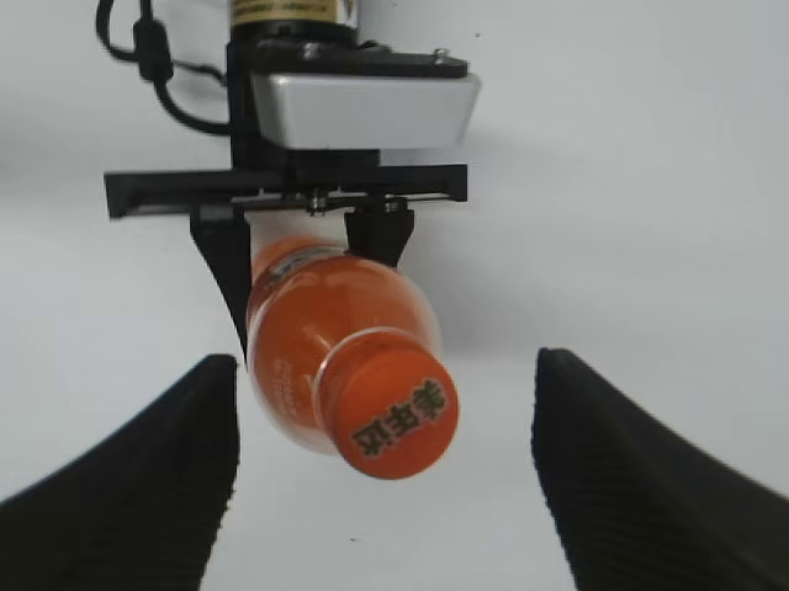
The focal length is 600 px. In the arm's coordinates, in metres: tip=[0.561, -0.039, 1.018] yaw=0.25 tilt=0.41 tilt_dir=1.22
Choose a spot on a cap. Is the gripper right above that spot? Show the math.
Cap: pixel (391, 418)
Going straight down, the gripper lands at: (384, 391)
Error right in the image ≈ 0.002 m
Error up in the image ≈ -0.006 m
Image right, in the arm's axes = (cos(yaw), sin(yaw)) = (cos(0.25), sin(0.25)) = (0.969, 0.247)
Image up, in the arm's axes = (-sin(yaw), cos(yaw)) = (-0.247, 0.969)
Move = error right × image right + error up × image up = 0.002 × (0.969, 0.247) + (-0.006) × (-0.247, 0.969) = (0.003, -0.005) m
New position = tip + move = (0.561, -0.039) + (0.003, -0.005) = (0.564, -0.044) m
Length of the move = √(0.003² + (-0.005)²) = 0.006 m
Lined up (within 0.02 m)? 0.006 < 0.02, so yes
